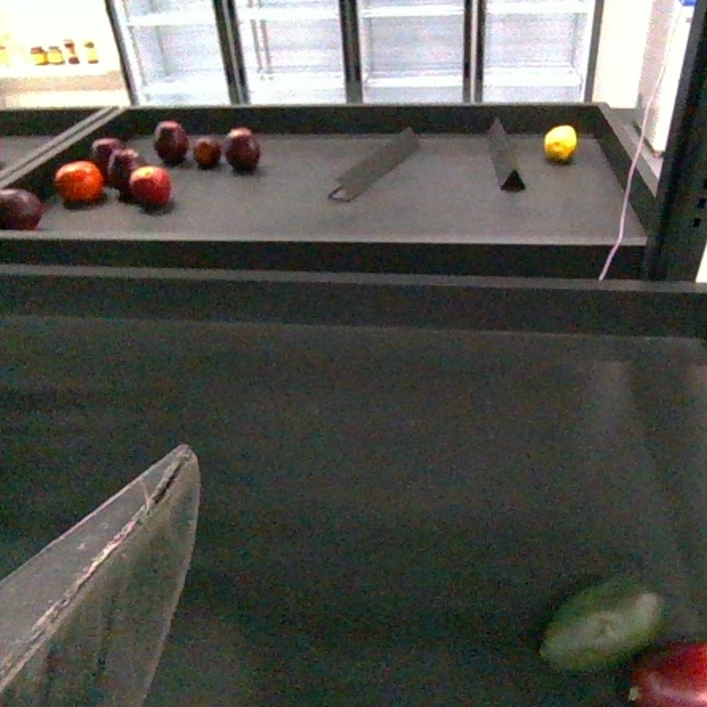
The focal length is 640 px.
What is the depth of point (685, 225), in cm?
79.0
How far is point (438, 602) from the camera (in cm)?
52.4
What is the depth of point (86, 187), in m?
1.233
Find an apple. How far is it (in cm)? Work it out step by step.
Location: (241, 152)
Endpoints: (241, 128), (241, 171)
Span in pixels = 171 - 128 = 43 px
Actual span ≈ 9.0 cm
Distance from the camera = focal length × actual span / span in pixels = 640 × 9.0 / 43 = 134.0 cm
